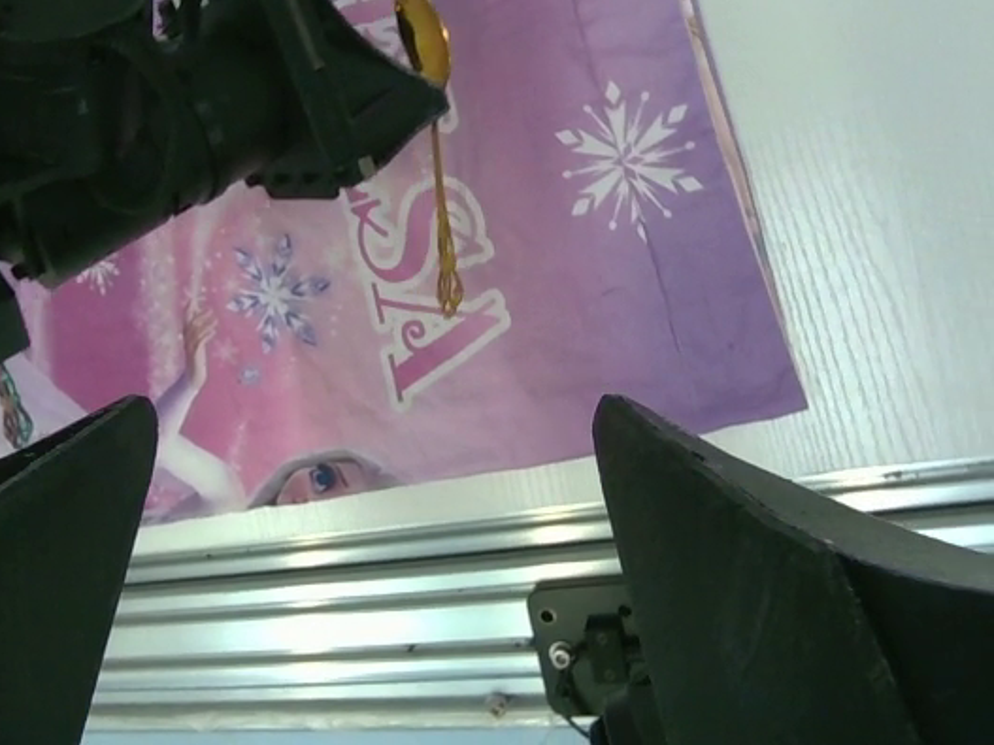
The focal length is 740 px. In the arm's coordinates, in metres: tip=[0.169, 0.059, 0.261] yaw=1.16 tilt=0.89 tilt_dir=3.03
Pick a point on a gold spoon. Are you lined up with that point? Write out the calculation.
Gold spoon: pixel (421, 29)
Spot straight below the gripper: (542, 330)
Error right in the picture: about -0.058 m
Error up in the picture: about 0.151 m
Picture right, in the arm's axes = (cos(yaw), sin(yaw)) = (cos(1.16), sin(1.16)) = (0.399, 0.917)
Picture up, in the arm's axes = (-sin(yaw), cos(yaw)) = (-0.917, 0.399)
Move = error right * picture right + error up * picture up = -0.058 * (0.399, 0.917) + 0.151 * (-0.917, 0.399) = (-0.162, 0.007) m
Goal = tip + move = (0.169, 0.059) + (-0.162, 0.007) = (0.007, 0.066) m
Distance to move = sqrt((-0.162)^2 + 0.007^2) = 0.162 m
Lined up (within 0.02 m)? 0.162 >= 0.02, so no
